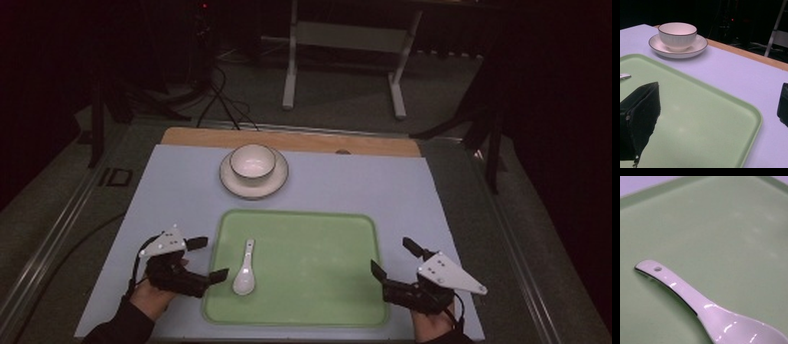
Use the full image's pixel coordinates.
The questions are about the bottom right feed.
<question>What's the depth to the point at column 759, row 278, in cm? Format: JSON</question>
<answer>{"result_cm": 23.8}</answer>
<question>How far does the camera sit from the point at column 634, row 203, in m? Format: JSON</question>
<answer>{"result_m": 0.266}</answer>
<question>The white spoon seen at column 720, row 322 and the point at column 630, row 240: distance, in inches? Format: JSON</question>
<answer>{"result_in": 4.5}</answer>
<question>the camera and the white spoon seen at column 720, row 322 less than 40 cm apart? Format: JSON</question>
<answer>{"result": true}</answer>
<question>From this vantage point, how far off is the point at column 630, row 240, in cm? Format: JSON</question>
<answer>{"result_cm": 22.5}</answer>
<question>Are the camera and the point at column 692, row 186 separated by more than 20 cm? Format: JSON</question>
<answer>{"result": true}</answer>
